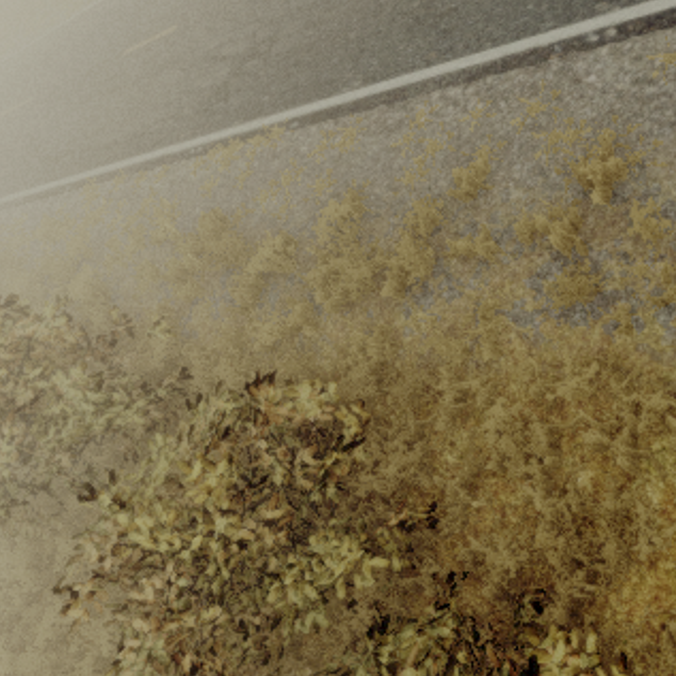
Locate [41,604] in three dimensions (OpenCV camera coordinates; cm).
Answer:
(-421, 364, 1033)

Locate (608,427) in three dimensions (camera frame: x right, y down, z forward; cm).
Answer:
(229, 70, 611)

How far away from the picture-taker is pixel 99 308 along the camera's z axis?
11412mm

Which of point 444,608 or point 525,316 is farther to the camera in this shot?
point 525,316

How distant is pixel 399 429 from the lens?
746cm

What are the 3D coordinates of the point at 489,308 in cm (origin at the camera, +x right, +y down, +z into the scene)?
(153, -35, 705)

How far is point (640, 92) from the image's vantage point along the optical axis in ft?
22.6

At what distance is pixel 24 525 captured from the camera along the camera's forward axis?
28.8 ft

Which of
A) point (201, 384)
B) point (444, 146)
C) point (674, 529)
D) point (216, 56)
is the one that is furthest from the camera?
point (216, 56)

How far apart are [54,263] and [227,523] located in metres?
9.48

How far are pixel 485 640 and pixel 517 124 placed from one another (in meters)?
5.16

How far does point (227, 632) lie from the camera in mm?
5693

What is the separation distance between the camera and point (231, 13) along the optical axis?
1303cm

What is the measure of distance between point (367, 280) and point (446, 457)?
2182 millimetres

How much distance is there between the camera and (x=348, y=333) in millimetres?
8390

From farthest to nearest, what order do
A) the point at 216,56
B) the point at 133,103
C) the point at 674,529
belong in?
the point at 133,103 → the point at 216,56 → the point at 674,529

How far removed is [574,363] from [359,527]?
248 centimetres

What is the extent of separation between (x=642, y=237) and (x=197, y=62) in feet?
33.7

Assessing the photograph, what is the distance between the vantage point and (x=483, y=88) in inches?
325

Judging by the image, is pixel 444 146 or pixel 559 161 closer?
pixel 559 161

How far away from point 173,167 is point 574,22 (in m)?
7.77

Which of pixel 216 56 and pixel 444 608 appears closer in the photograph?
pixel 444 608

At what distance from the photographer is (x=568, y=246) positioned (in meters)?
6.76
